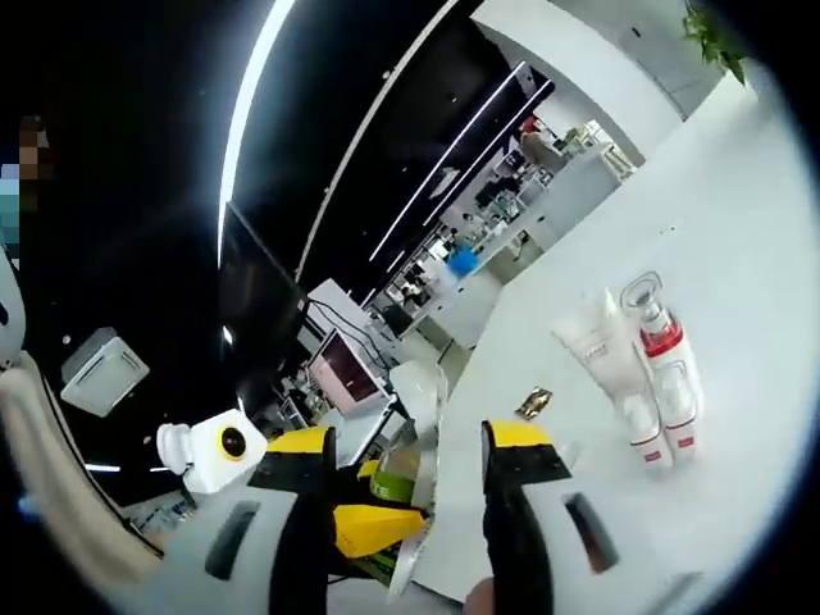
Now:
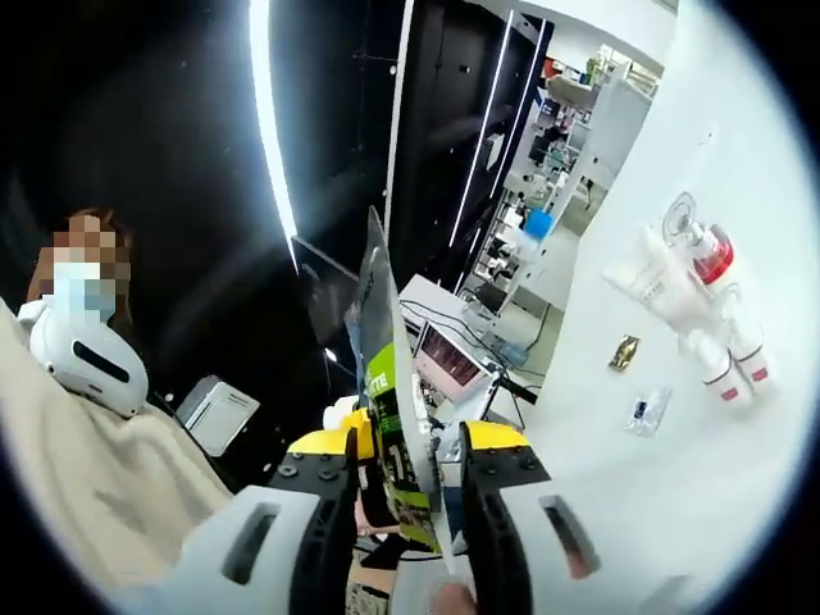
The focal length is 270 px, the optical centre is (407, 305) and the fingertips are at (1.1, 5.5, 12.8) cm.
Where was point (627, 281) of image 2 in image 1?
[573, 338]
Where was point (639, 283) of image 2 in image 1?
[584, 343]
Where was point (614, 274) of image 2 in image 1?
[563, 330]
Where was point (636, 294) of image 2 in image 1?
[578, 351]
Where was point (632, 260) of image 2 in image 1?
[582, 320]
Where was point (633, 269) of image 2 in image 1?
[582, 329]
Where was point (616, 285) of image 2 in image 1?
[562, 339]
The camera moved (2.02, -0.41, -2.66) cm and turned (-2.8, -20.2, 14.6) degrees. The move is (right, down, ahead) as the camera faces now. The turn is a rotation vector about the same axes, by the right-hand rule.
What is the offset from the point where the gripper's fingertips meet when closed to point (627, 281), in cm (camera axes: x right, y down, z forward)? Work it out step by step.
In image 1: (573, 338)
Lens distortion: too large to triangulate
Depth by eye ≈ 15.3 cm
Right of the camera ≈ 16.5 cm
Down from the camera ≈ -1.8 cm
Offset = (right, down, depth) - fingertips = (16.5, -1.8, 15.3) - (1.1, 5.5, 12.8) = (15.4, -7.3, 2.5) cm
Between the fingers? no
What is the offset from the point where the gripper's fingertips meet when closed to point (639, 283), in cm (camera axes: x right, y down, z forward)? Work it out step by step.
In image 1: (584, 343)
Lens distortion: too large to triangulate
Depth by eye ≈ 14.5 cm
Right of the camera ≈ 17.3 cm
Down from the camera ≈ -1.6 cm
Offset = (right, down, depth) - fingertips = (17.3, -1.6, 14.5) - (1.1, 5.5, 12.8) = (16.2, -7.1, 1.7) cm
Between the fingers? no
